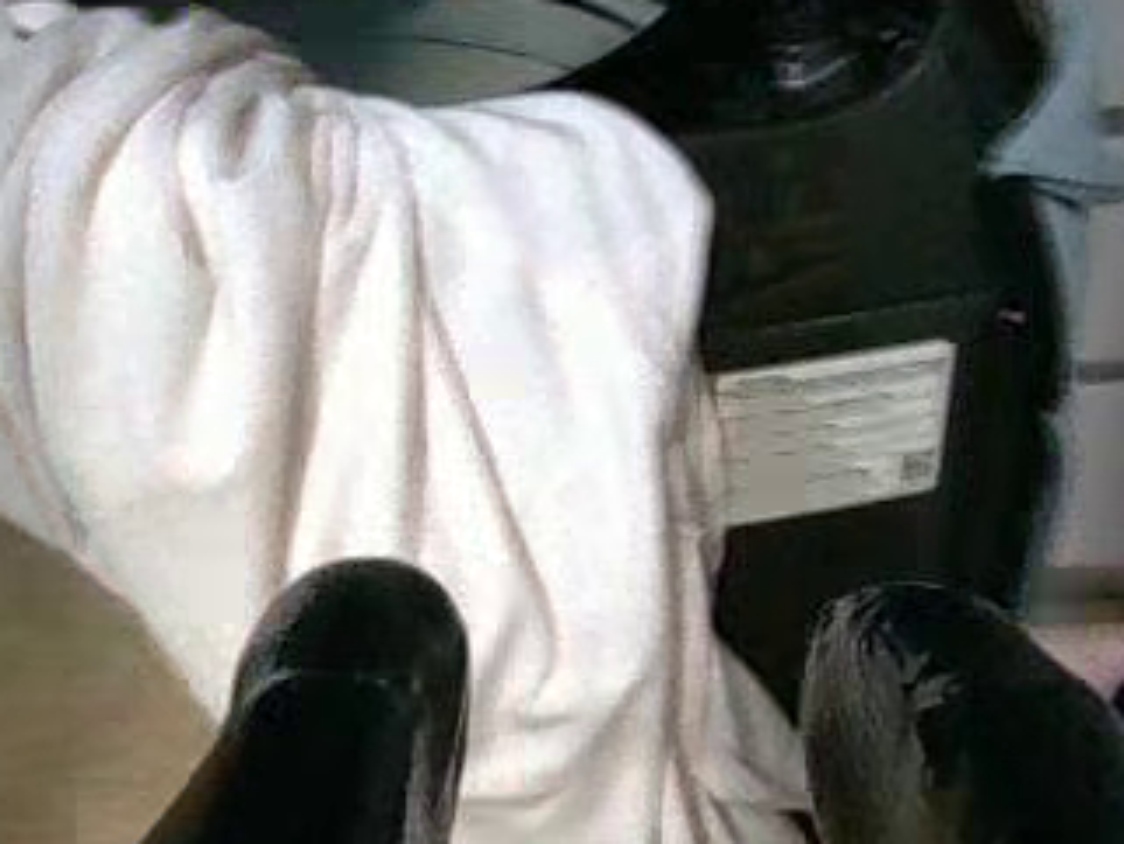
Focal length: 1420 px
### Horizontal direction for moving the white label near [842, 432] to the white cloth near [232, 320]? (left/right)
left

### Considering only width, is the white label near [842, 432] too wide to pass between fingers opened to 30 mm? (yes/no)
Yes.

